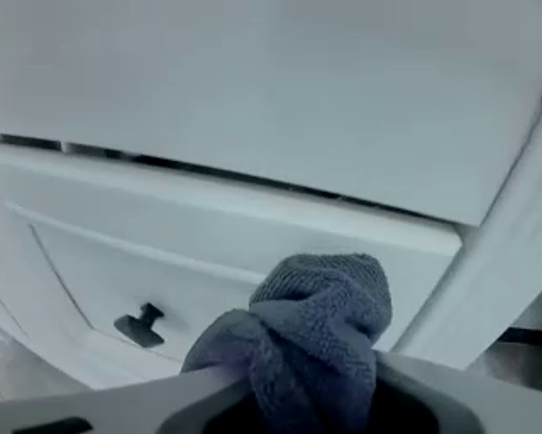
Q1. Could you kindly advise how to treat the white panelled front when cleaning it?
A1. Gently, with light, even pressure

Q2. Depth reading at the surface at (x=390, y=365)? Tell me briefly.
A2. 7.4 cm.

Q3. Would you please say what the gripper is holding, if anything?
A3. The gripper is holding a bunched blue-grey cloth.

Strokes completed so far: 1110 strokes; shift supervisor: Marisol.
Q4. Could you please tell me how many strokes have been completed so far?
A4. 1110 strokes

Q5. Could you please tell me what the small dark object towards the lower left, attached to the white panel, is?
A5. A black knob

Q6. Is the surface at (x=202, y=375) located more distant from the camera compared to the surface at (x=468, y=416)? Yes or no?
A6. yes

